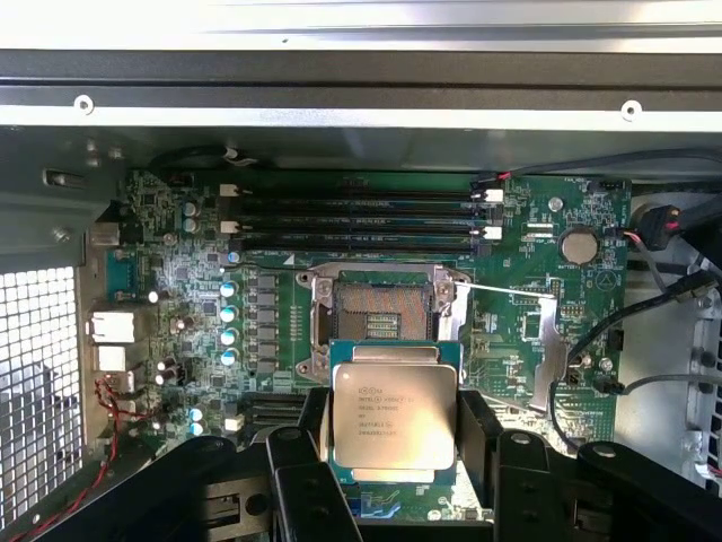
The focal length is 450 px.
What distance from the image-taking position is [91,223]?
21.8 cm

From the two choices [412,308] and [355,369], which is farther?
[412,308]

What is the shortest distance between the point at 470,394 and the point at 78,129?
5.48 inches

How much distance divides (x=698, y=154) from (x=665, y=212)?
0.199ft

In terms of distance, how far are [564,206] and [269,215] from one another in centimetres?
17.5

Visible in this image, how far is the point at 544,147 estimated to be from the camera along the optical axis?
0.612 feet

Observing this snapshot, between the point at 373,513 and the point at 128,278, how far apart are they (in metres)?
0.211

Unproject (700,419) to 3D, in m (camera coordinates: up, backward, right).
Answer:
(-0.092, -0.281, 0.218)

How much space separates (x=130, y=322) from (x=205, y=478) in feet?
0.603

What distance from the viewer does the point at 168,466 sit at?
92mm

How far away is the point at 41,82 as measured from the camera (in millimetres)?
114

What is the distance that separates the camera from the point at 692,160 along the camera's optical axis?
0.203 metres

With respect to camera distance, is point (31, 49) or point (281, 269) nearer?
point (31, 49)

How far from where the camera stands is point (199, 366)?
27.8 centimetres

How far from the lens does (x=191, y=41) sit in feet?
0.357

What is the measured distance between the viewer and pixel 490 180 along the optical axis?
0.247 metres

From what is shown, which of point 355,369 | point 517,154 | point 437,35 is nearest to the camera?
point 437,35

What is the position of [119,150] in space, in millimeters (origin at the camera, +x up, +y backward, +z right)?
(60, -210, -115)

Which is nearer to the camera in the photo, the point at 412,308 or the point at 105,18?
the point at 105,18

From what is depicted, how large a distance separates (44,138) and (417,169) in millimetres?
178

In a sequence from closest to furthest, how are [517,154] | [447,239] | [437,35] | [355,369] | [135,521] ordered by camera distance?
[135,521], [437,35], [355,369], [517,154], [447,239]

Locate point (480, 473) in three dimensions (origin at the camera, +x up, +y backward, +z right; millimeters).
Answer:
(-51, -113, 31)

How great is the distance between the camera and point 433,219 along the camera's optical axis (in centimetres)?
26.2
